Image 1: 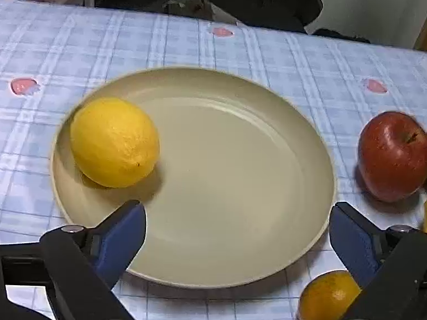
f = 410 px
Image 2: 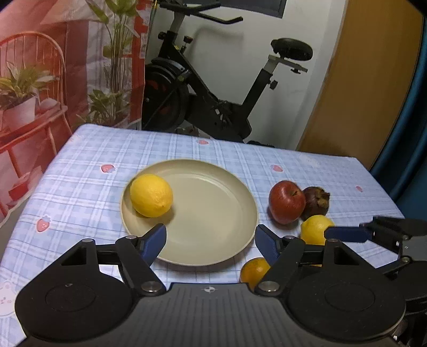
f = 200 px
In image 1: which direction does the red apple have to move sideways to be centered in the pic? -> left
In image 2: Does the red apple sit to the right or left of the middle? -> right
